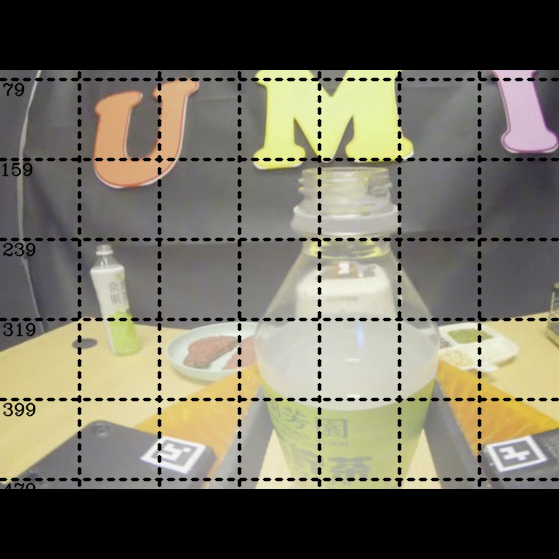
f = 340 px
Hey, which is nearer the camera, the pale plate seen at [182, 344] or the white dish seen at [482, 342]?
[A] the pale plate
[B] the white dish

[B] the white dish

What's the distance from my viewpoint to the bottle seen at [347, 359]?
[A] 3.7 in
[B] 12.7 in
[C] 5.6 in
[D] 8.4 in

[A] 3.7 in

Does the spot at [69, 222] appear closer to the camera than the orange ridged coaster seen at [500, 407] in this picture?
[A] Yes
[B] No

[B] No

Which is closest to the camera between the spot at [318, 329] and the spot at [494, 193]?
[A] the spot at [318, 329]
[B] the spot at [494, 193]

[A] the spot at [318, 329]

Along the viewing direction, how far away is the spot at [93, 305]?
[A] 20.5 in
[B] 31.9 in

[B] 31.9 in

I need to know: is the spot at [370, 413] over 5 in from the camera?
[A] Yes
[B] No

[B] No

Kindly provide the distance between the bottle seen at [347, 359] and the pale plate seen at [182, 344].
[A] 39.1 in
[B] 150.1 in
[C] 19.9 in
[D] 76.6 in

[C] 19.9 in

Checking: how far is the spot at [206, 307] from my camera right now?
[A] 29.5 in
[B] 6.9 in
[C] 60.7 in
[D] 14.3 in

[A] 29.5 in

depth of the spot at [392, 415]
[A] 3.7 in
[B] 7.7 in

[A] 3.7 in

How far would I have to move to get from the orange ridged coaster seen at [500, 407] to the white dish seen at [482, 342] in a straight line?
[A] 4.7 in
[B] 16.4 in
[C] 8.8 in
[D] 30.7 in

[B] 16.4 in

